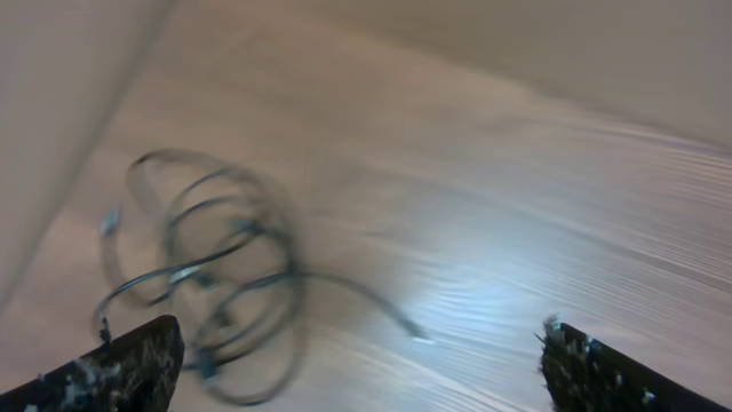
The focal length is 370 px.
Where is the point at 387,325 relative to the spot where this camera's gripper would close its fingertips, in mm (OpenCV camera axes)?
(24, 103, 333)

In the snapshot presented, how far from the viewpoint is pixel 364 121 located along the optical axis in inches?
18.91

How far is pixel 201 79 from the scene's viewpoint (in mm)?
500

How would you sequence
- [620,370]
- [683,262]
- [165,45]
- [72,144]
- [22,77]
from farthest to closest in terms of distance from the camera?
1. [165,45]
2. [72,144]
3. [683,262]
4. [22,77]
5. [620,370]

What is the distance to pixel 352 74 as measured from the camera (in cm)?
49.5

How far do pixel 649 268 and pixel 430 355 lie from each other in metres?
0.277

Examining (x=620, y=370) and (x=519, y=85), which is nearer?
(x=620, y=370)

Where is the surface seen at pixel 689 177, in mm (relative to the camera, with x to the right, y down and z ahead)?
(397, -36, 453)

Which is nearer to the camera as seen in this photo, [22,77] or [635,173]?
[22,77]

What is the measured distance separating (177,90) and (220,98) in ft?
0.199

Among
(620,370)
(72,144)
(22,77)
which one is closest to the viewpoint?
(620,370)

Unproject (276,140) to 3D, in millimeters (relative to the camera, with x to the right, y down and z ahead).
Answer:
(-117, -86, 479)

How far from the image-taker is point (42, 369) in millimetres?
429

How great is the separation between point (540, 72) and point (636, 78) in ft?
0.370

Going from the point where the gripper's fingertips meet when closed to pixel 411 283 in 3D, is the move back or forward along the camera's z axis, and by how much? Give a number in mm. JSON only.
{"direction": "forward", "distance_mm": 342}

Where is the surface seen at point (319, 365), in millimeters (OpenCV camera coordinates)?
(-54, 181, 422)

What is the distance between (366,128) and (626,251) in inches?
13.65

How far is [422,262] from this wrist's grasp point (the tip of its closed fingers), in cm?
35.5

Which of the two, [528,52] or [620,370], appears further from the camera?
[528,52]

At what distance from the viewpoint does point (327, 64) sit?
0.499 metres

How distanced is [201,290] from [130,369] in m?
0.402

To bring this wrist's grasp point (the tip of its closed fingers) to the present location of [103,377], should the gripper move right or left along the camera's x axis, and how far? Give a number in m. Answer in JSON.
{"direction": "left", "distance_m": 0.048}

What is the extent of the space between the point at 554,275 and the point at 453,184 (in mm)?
158

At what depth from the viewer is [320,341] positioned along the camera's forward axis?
1.401 feet

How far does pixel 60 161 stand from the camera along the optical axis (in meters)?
0.464

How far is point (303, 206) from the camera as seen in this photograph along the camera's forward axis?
460 mm

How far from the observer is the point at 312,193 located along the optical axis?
0.463 m
